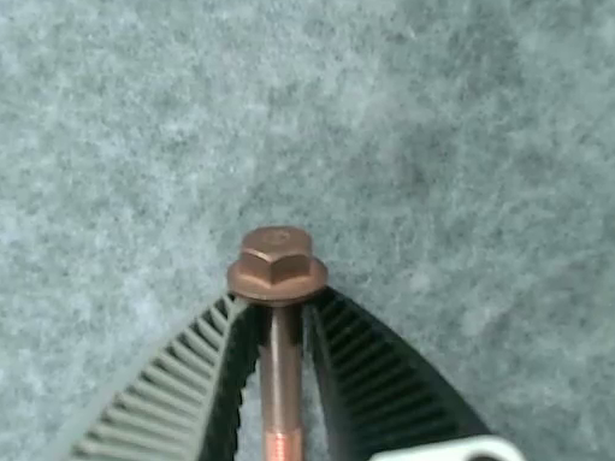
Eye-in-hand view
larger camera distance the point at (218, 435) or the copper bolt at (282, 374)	the copper bolt at (282, 374)
